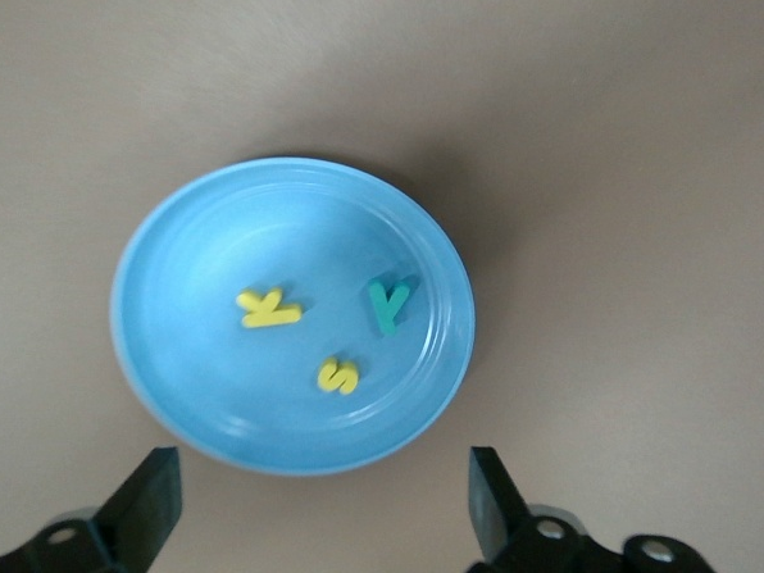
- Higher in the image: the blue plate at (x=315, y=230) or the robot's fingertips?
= the blue plate at (x=315, y=230)
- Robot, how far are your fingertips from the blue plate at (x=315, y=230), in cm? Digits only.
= 13.8
